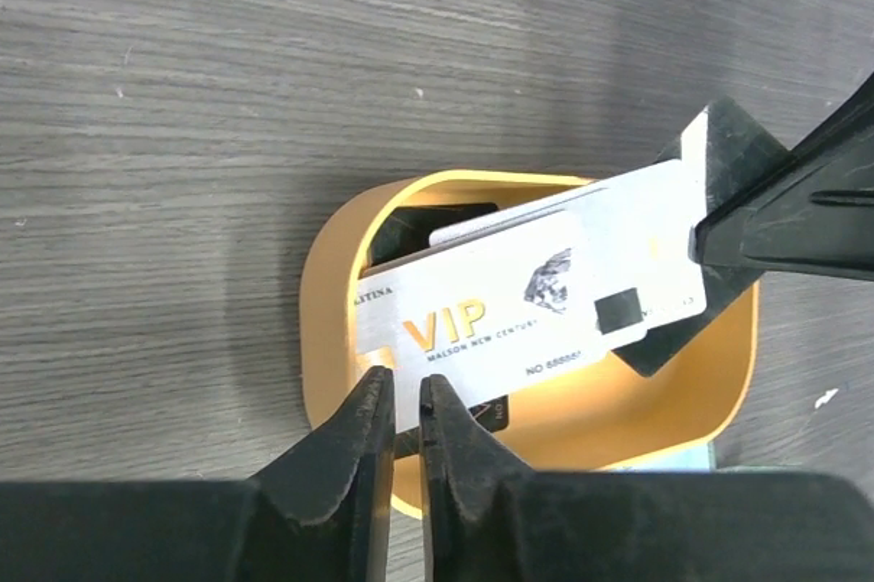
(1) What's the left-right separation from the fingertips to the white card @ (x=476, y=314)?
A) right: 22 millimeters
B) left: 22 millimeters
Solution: A
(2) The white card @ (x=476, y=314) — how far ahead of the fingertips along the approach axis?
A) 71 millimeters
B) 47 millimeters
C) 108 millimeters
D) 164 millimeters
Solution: B
